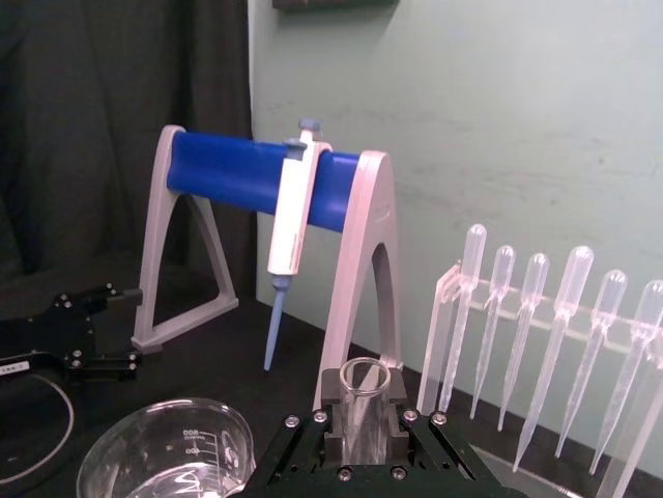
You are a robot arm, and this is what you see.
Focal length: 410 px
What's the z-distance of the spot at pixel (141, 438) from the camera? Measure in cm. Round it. 27 cm.
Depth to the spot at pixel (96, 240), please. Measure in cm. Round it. 80 cm.
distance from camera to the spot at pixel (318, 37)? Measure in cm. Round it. 79 cm.
